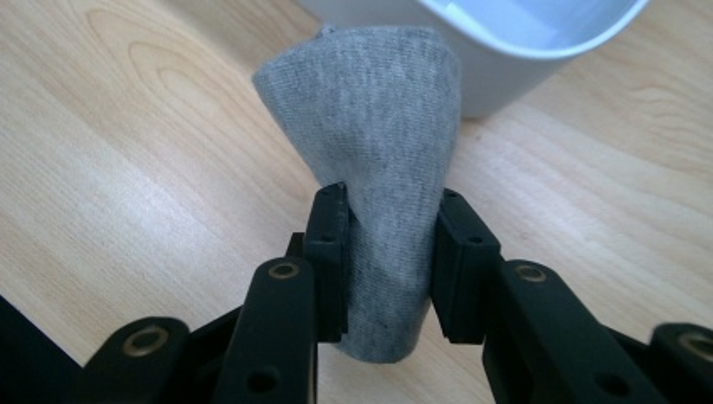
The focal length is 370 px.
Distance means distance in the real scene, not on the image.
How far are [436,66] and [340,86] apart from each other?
21mm

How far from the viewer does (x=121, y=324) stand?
0.181 metres

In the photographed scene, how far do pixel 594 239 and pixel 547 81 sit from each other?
83 millimetres

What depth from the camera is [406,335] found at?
90mm

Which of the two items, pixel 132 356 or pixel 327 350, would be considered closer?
pixel 132 356

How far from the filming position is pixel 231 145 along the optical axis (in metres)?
0.187

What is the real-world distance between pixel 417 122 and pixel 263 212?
0.122 m

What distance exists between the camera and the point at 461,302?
7.7 centimetres

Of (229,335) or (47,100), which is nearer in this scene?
(229,335)

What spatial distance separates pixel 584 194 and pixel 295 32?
16.9 centimetres

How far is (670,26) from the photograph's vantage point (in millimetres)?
188

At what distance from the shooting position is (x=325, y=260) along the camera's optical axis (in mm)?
74

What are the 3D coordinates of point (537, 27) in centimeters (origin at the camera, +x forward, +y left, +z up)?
(18.9, -9.4, 9.0)

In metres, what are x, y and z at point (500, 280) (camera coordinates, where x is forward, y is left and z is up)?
(0.070, -0.028, -0.015)

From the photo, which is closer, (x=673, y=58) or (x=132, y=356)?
(x=132, y=356)

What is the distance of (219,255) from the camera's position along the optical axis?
0.183 meters

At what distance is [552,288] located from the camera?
0.065 metres
